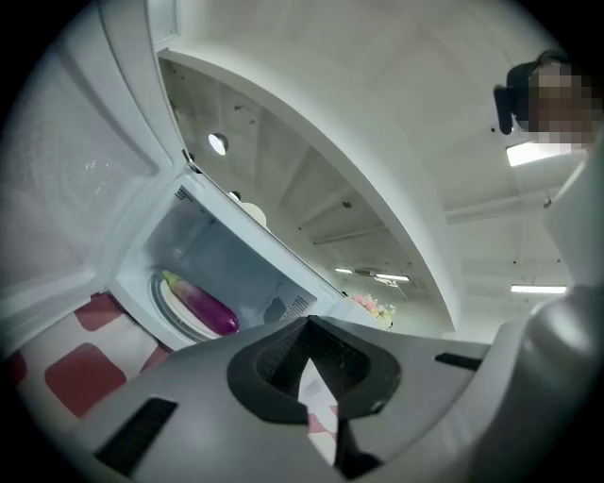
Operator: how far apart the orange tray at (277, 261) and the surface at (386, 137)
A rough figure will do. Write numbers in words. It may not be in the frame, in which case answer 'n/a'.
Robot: n/a
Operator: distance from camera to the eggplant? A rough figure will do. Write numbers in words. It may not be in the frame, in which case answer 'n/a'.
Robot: twenty-one centimetres
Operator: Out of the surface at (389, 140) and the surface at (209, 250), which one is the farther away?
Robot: the surface at (389, 140)
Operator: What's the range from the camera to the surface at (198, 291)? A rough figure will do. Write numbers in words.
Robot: twenty-two centimetres
